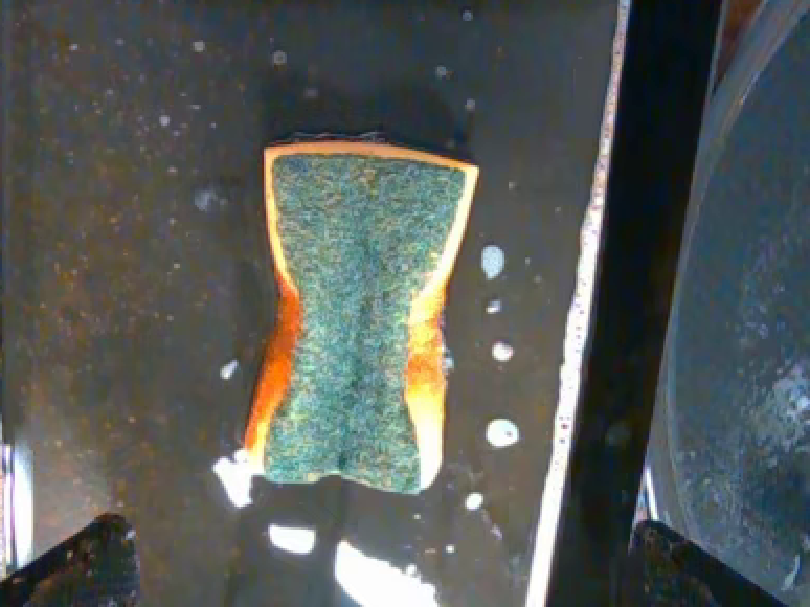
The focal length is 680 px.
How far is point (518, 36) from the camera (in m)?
0.187
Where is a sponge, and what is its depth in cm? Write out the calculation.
Location: (367, 199)
Edge pixels: (344, 475), (372, 143)
Apparent size = sqrt((372 - 344)^2 + (475 - 143)^2) = 333 px
True size ≈ 8.5 cm
Depth = focal length * true size / apparent size = 680 * 8.5 / 333 = 17.4 cm
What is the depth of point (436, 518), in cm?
21.3
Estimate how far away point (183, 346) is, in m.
0.198
